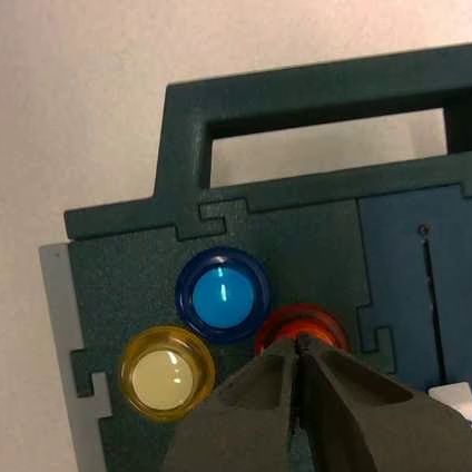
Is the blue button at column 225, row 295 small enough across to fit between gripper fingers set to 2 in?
Yes
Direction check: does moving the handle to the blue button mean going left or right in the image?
Left
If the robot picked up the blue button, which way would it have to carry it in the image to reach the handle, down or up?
Up
